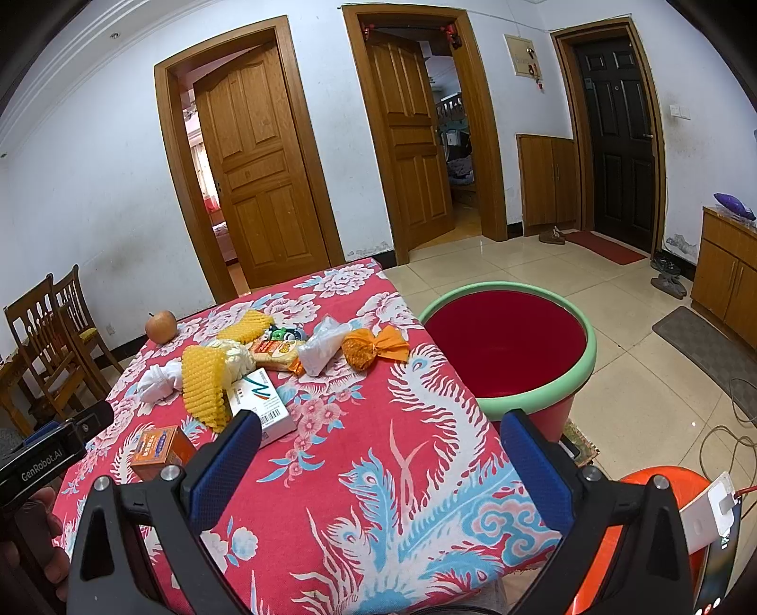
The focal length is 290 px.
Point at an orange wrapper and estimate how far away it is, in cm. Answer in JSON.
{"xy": [361, 349], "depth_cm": 28.8}
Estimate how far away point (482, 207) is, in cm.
223.9
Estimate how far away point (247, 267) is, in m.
2.225
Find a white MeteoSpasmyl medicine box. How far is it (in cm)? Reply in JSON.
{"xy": [253, 393], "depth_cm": 25.8}
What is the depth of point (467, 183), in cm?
334.8
